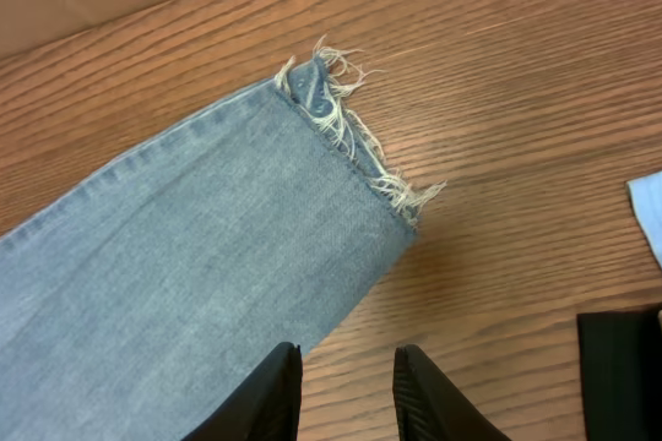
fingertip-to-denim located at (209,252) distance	19.7 centimeters
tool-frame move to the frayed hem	0.5 centimeters to the left, 2.2 centimeters up and 18.2 centimeters forward
